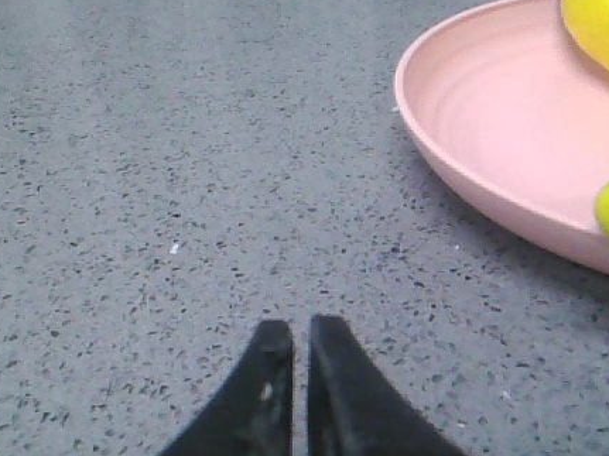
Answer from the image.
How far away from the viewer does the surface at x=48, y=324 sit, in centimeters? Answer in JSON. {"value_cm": 19.4}
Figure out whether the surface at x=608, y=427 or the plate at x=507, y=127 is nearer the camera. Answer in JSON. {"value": "surface at x=608, y=427"}
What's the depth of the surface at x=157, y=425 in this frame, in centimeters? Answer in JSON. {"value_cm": 16.5}
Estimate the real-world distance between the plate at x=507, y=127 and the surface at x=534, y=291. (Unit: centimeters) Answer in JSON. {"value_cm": 8.9}
